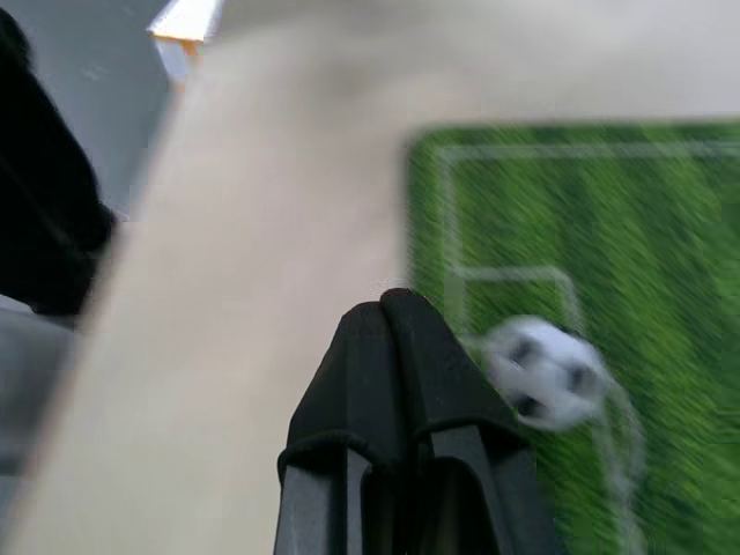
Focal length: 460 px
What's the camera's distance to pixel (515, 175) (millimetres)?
142
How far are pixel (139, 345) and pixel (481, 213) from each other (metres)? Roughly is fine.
0.10
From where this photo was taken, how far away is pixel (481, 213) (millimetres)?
135
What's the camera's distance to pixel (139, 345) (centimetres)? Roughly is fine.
12
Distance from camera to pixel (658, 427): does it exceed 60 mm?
yes
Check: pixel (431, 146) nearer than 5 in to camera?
no
